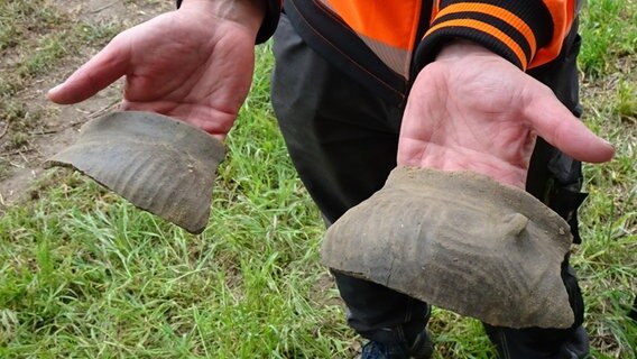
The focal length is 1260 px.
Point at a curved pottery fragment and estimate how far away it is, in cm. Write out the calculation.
Pixel: (459, 248)
Edge pixels: (340, 219), (560, 270)
Size in pixels = sqrt((560 - 340)^2 + (270 - 219)^2) = 226 px
True size: about 13.5 cm
Distance from the camera = focal length * true size / size in pixels = 1260 * 13.5 / 226 = 75.3 cm
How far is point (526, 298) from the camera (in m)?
0.75
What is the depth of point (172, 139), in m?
0.89
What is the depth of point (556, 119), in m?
0.77
